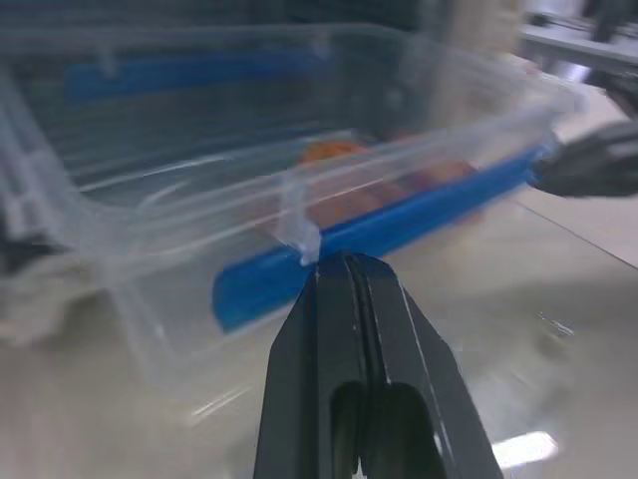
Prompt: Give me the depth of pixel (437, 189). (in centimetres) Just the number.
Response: 12.2

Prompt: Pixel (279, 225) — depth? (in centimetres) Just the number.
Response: 9.3

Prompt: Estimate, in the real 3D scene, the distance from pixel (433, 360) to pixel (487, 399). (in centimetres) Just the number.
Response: 11.8

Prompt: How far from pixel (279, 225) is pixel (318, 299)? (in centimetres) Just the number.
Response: 2.7

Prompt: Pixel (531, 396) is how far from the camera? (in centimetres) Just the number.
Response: 16.1

